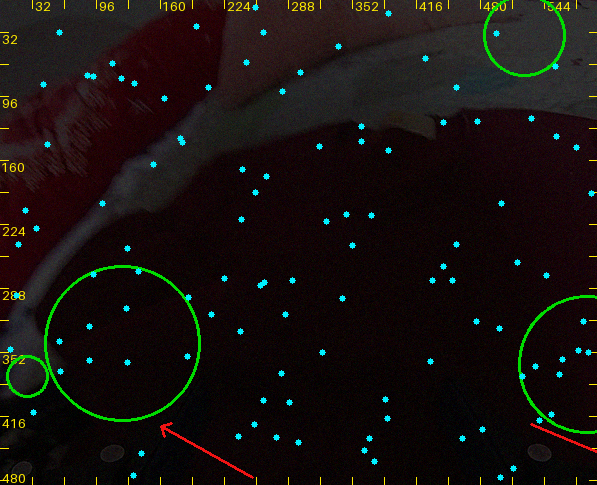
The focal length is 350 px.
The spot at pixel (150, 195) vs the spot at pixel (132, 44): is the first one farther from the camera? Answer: no
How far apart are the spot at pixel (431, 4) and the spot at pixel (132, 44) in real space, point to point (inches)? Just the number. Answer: 18.6
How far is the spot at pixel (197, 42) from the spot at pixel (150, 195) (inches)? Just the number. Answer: 12.5
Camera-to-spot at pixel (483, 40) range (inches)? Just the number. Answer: 11.4
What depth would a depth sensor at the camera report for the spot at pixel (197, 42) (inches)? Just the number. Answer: 20.0
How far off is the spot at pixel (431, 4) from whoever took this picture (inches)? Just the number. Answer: 12.6
